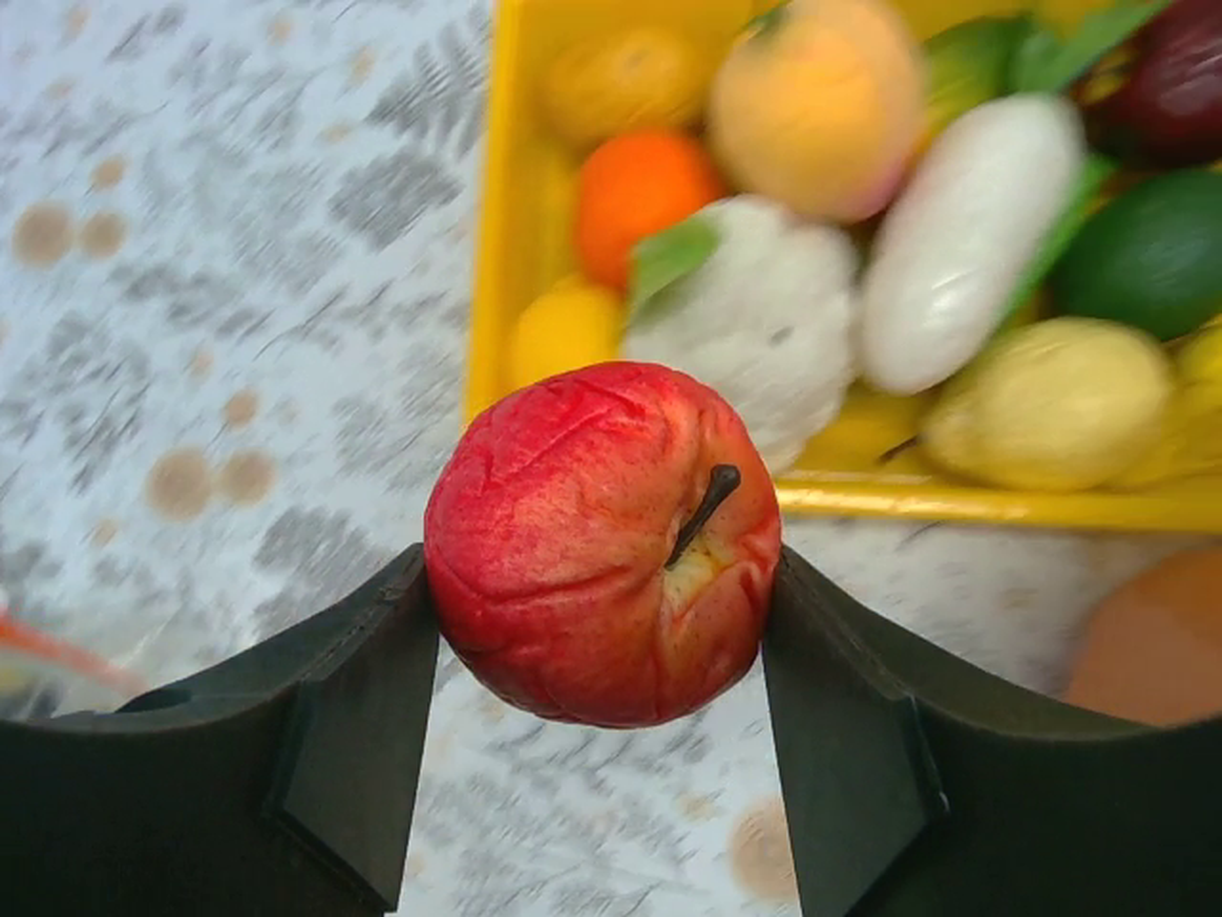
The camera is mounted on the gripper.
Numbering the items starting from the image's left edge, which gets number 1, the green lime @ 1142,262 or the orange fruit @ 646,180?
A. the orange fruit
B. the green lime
A

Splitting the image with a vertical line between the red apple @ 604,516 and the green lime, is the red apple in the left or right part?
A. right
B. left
B

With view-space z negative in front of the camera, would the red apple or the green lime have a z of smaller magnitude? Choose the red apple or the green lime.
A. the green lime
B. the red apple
B

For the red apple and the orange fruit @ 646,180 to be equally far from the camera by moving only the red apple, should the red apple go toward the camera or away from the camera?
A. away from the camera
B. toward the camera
A

